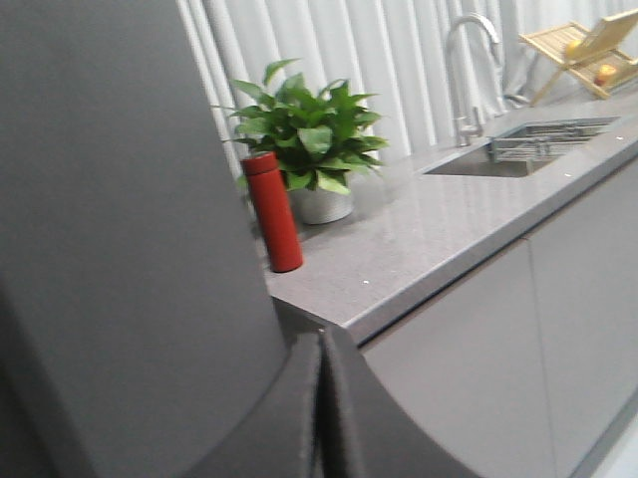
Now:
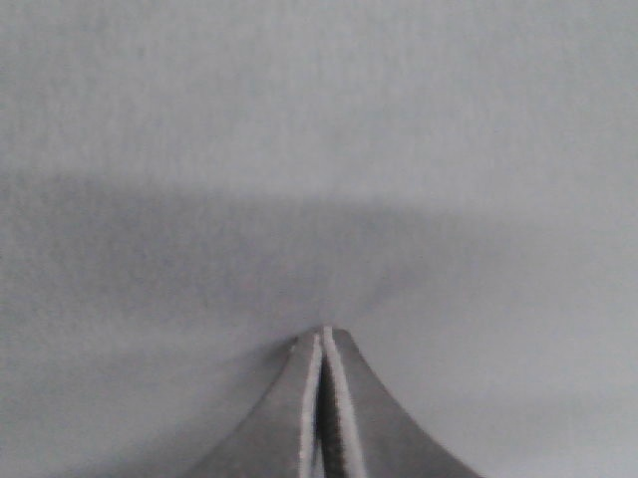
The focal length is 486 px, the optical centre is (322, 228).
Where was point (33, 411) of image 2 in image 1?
out of view
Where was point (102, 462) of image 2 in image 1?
out of view
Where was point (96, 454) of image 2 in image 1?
out of view
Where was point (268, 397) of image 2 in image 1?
on the gripper
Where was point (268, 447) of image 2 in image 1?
on the gripper
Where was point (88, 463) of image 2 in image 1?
out of view
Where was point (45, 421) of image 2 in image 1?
out of view
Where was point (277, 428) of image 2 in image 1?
on the gripper
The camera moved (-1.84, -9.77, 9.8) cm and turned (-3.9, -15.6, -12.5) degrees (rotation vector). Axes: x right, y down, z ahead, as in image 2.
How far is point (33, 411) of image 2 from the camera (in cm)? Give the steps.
Same point in image 1: out of view, so can't triangulate
Depth by eye ≈ 11.1 cm
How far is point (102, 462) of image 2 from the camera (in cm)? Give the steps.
Same point in image 1: out of view, so can't triangulate
Depth by eye ≈ 12.2 cm
